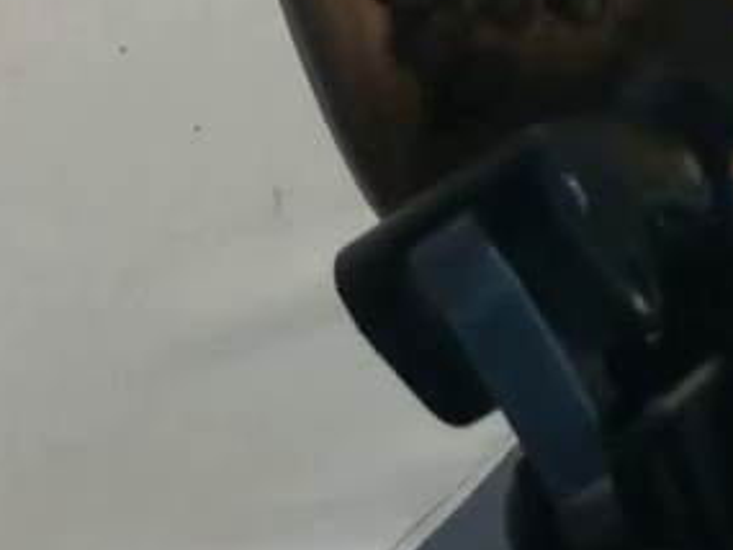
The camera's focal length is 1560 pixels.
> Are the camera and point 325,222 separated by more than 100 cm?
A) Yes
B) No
B)
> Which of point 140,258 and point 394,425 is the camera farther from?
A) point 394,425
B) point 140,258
A)
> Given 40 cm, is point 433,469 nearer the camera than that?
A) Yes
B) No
B)
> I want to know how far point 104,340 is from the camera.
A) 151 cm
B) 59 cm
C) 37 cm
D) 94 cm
B)
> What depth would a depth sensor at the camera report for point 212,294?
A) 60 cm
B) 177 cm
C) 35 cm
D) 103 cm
A)
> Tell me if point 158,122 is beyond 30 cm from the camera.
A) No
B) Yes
B)
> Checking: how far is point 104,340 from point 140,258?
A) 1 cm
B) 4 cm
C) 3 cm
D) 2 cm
B)
